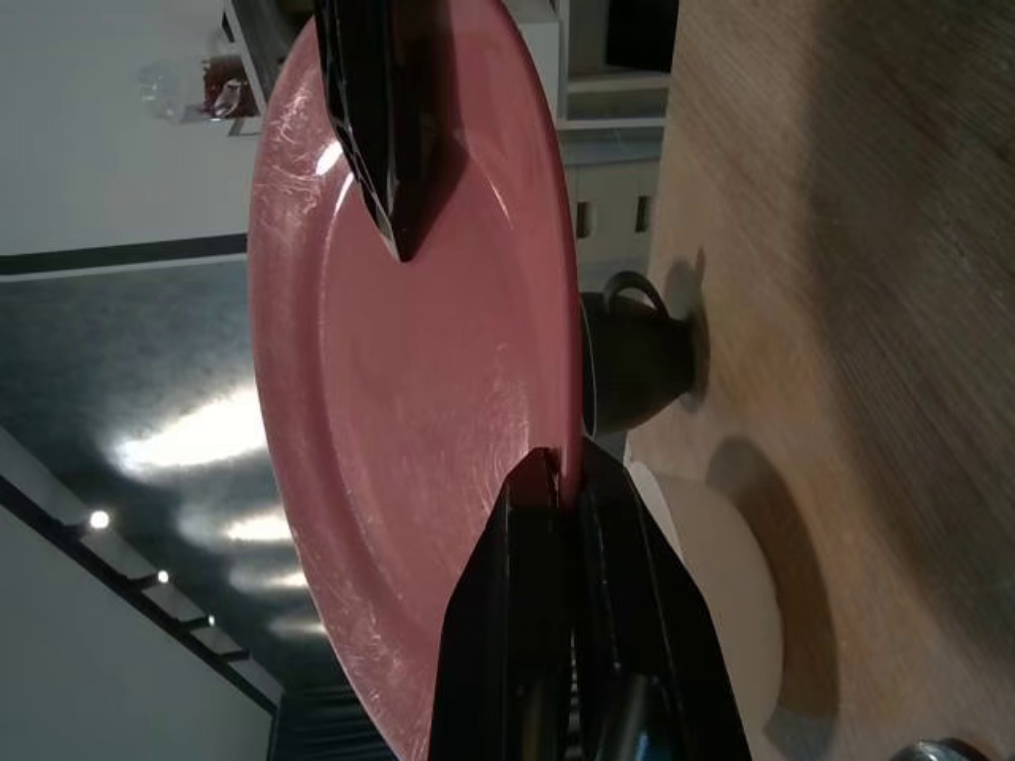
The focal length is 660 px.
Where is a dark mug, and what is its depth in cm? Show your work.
Pixel: (635, 347)
Opposite edges: (639, 274), (641, 423)
Size in pixels = sqrt((641 - 639)^2 + (423 - 274)^2) = 149 px
Real size: about 8.5 cm
Distance from the camera = focal length * real size / size in pixels = 660 * 8.5 / 149 = 37.7 cm
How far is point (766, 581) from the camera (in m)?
0.276
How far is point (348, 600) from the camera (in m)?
0.202
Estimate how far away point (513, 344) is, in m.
0.128
